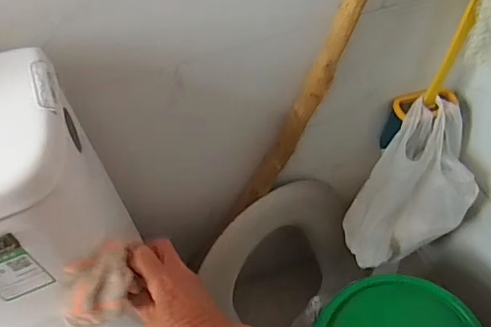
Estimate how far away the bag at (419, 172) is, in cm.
74.6
